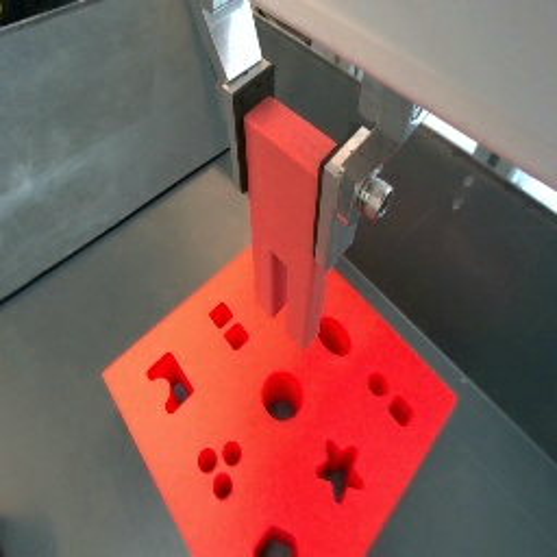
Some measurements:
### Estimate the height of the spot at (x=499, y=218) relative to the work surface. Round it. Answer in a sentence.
Its height is 12 cm.

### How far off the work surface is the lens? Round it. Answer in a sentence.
It's 33 cm up.

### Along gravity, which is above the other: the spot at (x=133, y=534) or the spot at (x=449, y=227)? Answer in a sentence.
It's the spot at (x=449, y=227).

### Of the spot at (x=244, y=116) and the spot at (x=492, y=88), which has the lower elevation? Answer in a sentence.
It's the spot at (x=244, y=116).

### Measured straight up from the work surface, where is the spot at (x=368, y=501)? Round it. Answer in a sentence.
It's 5 cm up.

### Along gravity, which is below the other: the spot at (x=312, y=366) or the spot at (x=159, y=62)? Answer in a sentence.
The spot at (x=312, y=366) is lower.

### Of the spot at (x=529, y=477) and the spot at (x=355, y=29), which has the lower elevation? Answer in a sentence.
The spot at (x=529, y=477) is lower.

